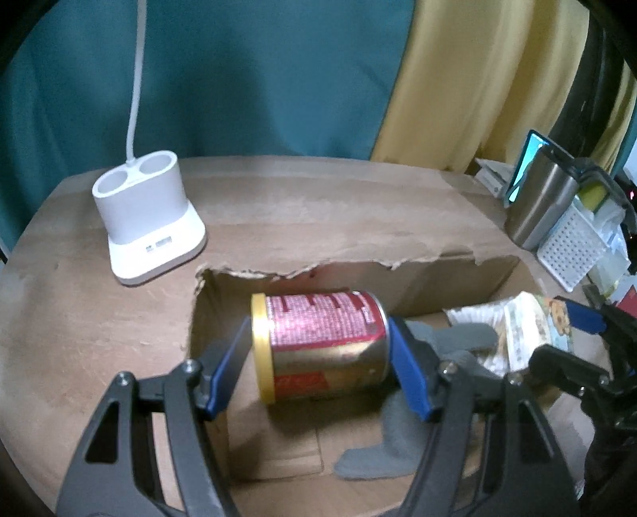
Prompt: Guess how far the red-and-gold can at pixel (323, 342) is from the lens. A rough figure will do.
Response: The red-and-gold can at pixel (323, 342) sits about 10 centimeters away.

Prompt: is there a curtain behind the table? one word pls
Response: Yes

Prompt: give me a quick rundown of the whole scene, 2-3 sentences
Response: A gripper with blue finger pads is holding a metal can with a red and gold label over an open, torn-edged cardboard box. The box also has a grey soft-looking item and a printed packet in it. Around it on the brown surface are a white device with a cable, a metal pitcher and a white basket, with blue and yellow curtains behind.

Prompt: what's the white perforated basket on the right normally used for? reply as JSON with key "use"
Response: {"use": "holding and organizing small items"}

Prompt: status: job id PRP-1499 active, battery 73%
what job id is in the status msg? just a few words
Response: Job id is PRP-1499

